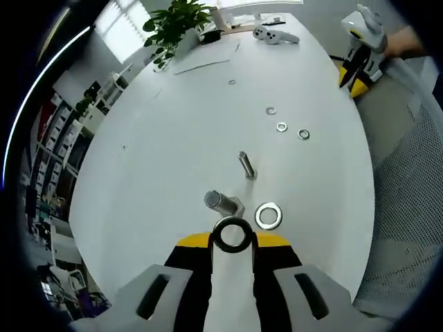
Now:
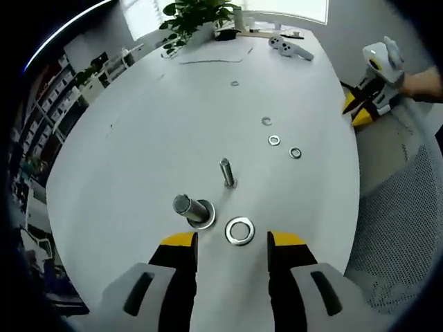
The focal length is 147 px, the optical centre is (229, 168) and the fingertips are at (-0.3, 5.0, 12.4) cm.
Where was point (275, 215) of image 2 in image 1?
[298, 196]
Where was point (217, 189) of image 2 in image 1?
[239, 181]
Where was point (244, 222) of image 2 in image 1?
[271, 207]
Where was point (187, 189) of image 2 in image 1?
[212, 185]
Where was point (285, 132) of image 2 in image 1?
[290, 117]
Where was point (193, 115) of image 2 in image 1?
[200, 119]
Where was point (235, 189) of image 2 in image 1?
[256, 178]
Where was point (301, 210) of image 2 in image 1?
[321, 186]
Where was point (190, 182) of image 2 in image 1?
[212, 179]
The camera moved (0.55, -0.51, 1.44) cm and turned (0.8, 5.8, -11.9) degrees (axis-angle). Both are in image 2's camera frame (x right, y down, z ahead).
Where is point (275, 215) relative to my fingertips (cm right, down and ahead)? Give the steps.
In image 1: (298, 196)
Lens distortion: small
Corrected for the turn = (298, 196) rotated by (-0.8, -5.8, 11.9) degrees = (274, 209)
Parallax in y = 209 - 215 = -6 px, too small to triangulate
Estimated depth ~ 17.1 cm
Right of the camera ~ 5.8 cm
Down from the camera ~ 5.9 cm
From the fingertips = (right, down, depth) - fingertips = (5.8, 5.9, 17.1) - (-0.3, 5.0, 12.4) = (6.1, 0.9, 4.7) cm
Between the fingers? no
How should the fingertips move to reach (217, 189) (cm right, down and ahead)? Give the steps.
In image 1: (239, 181)
Lens distortion: small
Corrected for the turn = (239, 181) rotated by (-0.8, -5.8, 11.9) degrees = (221, 183)
Parallax in y = 183 - 189 = -6 px, too small to triangulate
Estimated depth ~ 19.6 cm
Right of the camera = (x - centre x) * depth / focal length = (217 - 229) * 19.6 / 147 = -1.6 cm
Down from the camera = (y - centre y) * depth / focal length = (189 - 168) * 19.6 / 147 = 2.8 cm
From the fingertips = (right, down, depth) - fingertips = (-1.6, 2.8, 19.6) - (-0.3, 5.0, 12.4) = (-1.3, -2.2, 7.2) cm
Between the fingers? no
